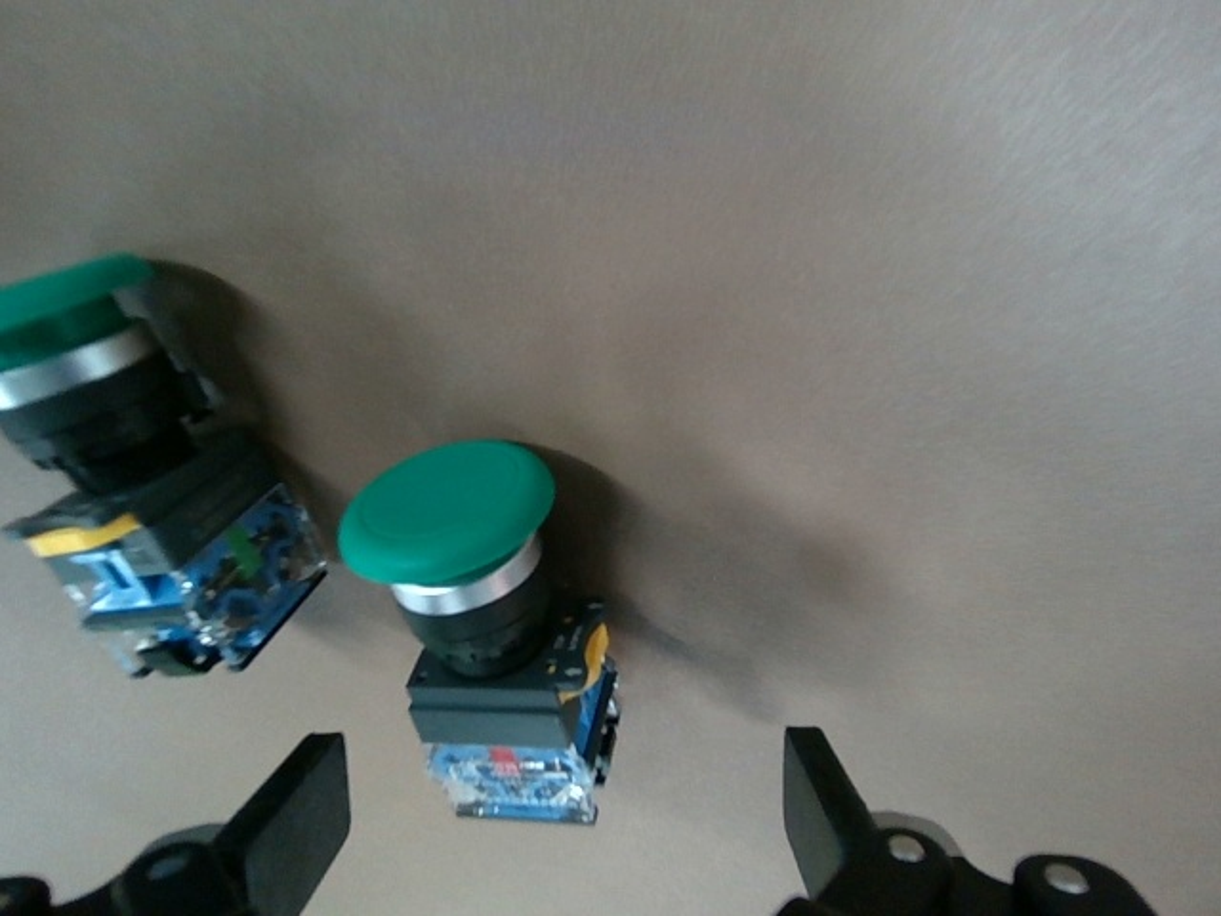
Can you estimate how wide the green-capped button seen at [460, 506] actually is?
Just about 38 mm.
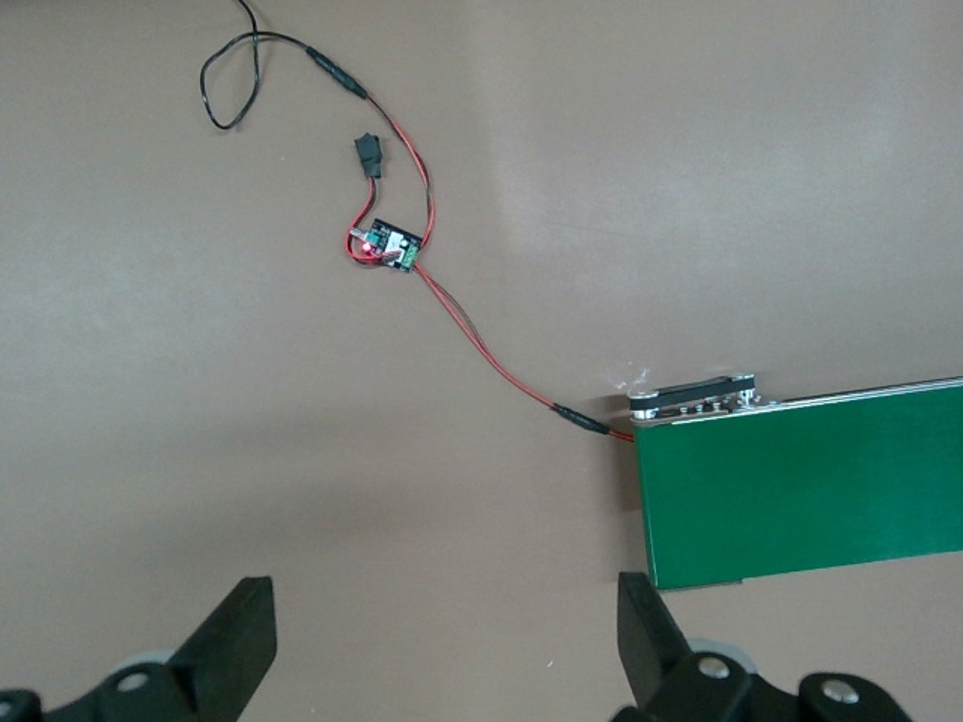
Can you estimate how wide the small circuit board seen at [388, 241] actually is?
Just about 48 mm.
